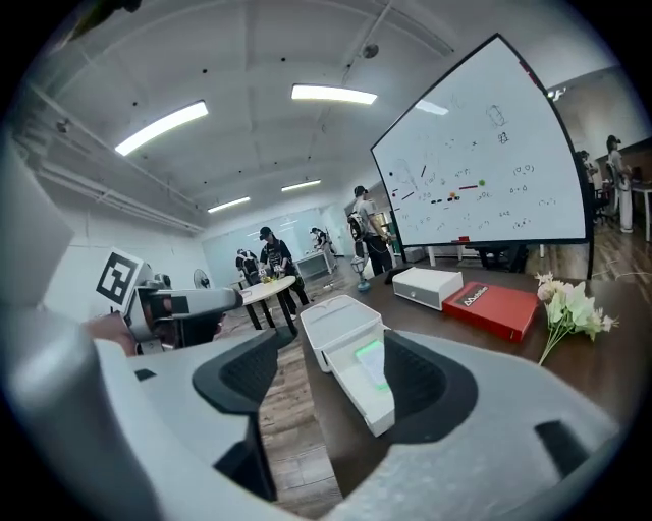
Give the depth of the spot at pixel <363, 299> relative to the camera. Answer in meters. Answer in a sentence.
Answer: Along the camera's viewing axis, the spot at pixel <363, 299> is 0.711 meters out.
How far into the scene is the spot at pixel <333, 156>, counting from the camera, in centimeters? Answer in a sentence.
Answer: The distance between the lens and the spot at pixel <333, 156> is 441.7 centimeters.
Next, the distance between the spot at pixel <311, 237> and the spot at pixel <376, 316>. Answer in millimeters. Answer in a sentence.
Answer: The straight-line distance between the spot at pixel <311, 237> and the spot at pixel <376, 316> is 4708 millimeters.
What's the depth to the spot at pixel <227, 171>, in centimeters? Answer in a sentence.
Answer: The spot at pixel <227, 171> lies at roughly 346.9 centimeters from the camera.
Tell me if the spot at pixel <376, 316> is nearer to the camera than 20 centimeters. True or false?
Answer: false
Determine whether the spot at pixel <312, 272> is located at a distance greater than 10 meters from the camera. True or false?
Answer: false
